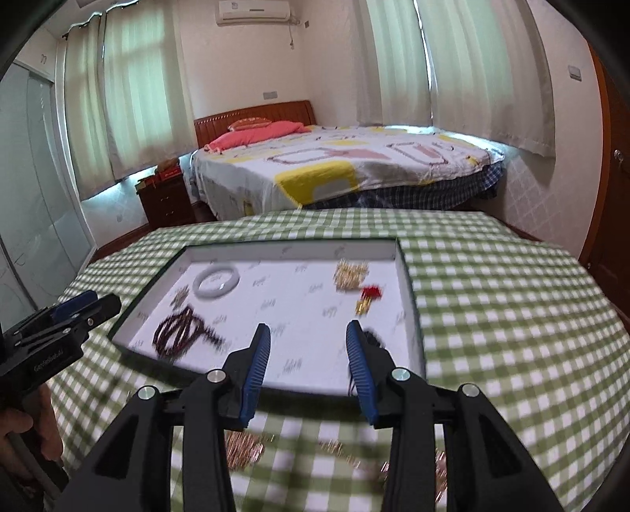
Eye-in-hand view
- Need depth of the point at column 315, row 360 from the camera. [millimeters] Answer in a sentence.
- The point at column 315, row 360 is at a depth of 207 millimeters.
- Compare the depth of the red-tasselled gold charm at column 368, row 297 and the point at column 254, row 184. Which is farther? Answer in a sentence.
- Between the red-tasselled gold charm at column 368, row 297 and the point at column 254, row 184, the object deeper in the scene is the point at column 254, row 184.
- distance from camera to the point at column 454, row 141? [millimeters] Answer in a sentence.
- The camera sees the point at column 454, row 141 at a depth of 1060 millimeters.
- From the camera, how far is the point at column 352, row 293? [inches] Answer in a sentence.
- Along the camera's viewing axis, the point at column 352, row 293 is 10.7 inches out.
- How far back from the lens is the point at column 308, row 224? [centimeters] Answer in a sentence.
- In this image, the depth of the point at column 308, row 224 is roughly 47.4 centimeters.
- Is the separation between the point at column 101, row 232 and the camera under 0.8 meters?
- No
